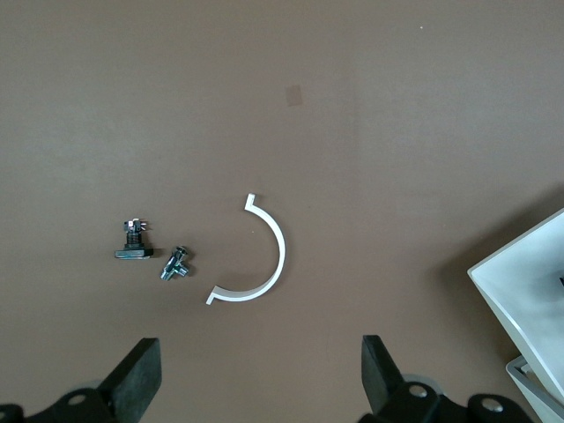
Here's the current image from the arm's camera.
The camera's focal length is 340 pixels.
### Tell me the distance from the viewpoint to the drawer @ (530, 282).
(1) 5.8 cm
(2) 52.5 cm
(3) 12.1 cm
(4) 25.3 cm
(2)

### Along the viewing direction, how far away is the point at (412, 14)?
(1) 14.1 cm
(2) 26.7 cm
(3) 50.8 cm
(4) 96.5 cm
(3)

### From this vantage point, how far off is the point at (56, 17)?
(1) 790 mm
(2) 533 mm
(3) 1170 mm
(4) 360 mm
(2)

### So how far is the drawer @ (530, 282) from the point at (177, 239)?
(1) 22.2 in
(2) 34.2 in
(1)

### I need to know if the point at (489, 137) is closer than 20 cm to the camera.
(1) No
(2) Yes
(1)

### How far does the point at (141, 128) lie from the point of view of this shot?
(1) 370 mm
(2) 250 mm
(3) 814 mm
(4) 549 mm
(4)

